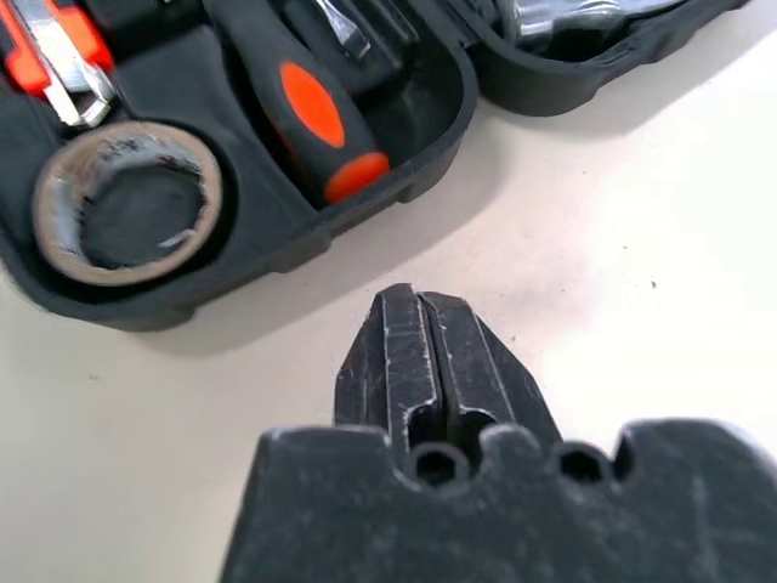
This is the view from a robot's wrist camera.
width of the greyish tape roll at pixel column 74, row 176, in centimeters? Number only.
5.1
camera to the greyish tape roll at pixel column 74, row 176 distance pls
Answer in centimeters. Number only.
13.9
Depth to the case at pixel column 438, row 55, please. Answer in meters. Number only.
0.155
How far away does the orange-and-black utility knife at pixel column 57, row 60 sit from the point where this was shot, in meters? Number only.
0.158
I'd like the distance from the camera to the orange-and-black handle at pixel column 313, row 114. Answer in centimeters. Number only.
14.6
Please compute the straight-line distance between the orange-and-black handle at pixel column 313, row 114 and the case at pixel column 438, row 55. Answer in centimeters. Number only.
4.5
